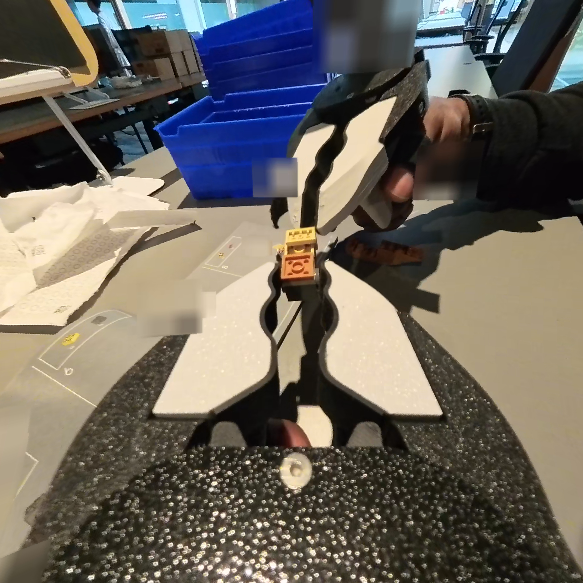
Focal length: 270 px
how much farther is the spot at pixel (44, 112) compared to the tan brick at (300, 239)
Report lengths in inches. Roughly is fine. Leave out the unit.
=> 51
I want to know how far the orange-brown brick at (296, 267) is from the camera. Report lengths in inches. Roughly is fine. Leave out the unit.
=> 5
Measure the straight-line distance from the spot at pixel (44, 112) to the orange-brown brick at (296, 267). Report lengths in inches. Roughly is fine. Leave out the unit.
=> 81
